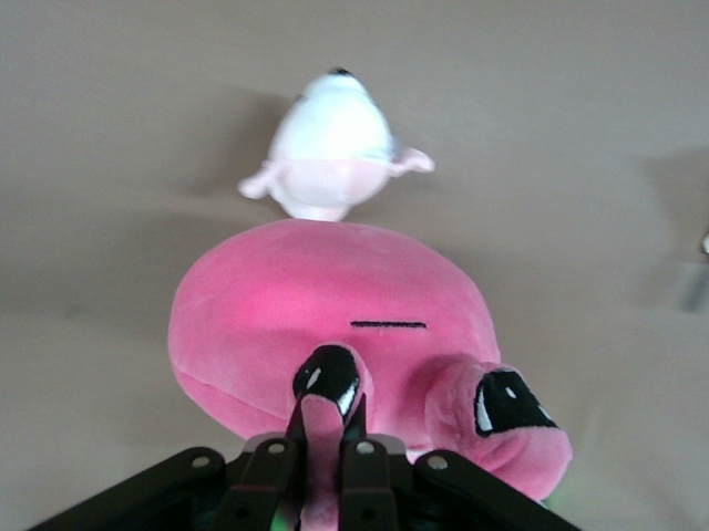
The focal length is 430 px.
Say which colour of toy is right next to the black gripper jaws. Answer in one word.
Pink
What's the depth to the surface at (434, 315)?
7.7 in
distance from camera to the toy at (332, 300)?
7.5 in
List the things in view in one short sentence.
A pink plush toy, a smaller white and pale pink plush toy and a black gripper are in view on a plain light surface.
Guess how far the surface at (230, 69) is from the lens.
17.4 in
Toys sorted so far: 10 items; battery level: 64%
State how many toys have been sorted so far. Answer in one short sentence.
10 items have been sorted so far.
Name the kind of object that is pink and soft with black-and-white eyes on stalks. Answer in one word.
plush
